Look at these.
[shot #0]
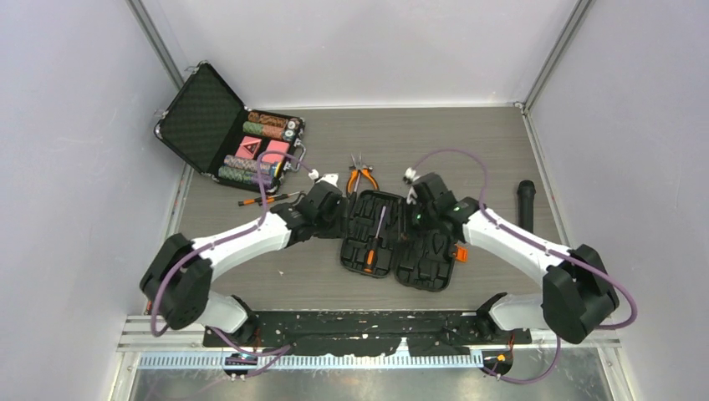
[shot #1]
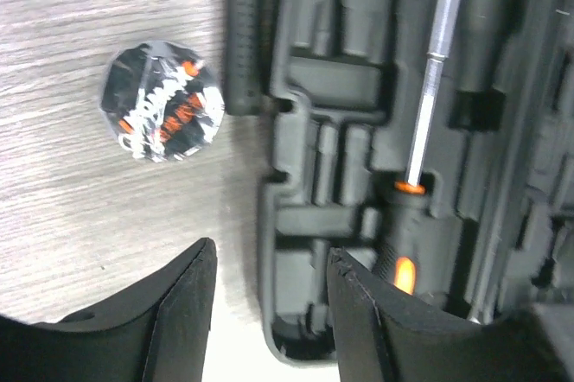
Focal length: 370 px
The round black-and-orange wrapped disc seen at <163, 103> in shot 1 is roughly 5.2 cm across.
